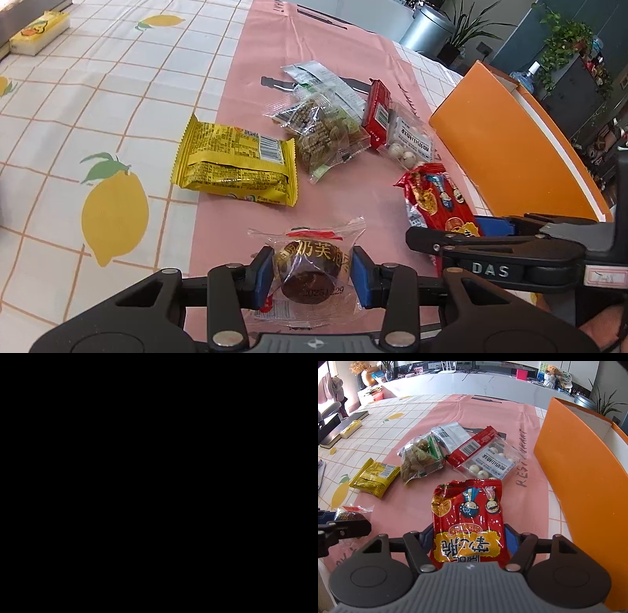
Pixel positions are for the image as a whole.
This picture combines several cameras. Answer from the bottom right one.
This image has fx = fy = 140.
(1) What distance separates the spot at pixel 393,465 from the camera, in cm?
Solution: 21 cm from the camera.
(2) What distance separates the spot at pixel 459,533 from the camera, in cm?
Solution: 12 cm from the camera.
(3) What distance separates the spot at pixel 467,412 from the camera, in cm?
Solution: 34 cm from the camera.
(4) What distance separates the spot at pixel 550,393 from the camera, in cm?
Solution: 113 cm from the camera.
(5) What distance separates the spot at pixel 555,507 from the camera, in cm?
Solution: 19 cm from the camera.
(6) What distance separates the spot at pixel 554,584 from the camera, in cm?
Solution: 4 cm from the camera.
